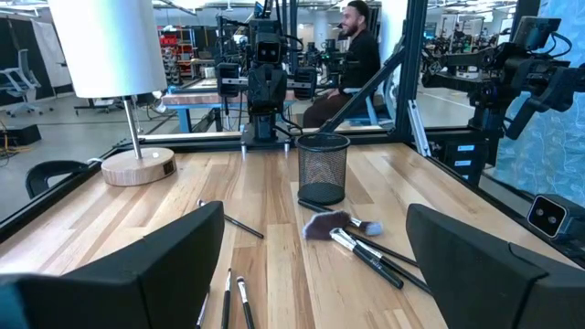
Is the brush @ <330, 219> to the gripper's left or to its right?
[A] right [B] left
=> A
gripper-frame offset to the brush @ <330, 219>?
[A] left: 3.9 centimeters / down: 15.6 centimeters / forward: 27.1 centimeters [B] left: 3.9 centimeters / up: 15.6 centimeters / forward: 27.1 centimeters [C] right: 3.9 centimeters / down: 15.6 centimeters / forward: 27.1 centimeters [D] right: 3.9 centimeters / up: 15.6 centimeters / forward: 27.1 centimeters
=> C
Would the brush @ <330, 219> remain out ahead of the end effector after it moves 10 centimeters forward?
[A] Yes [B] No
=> A
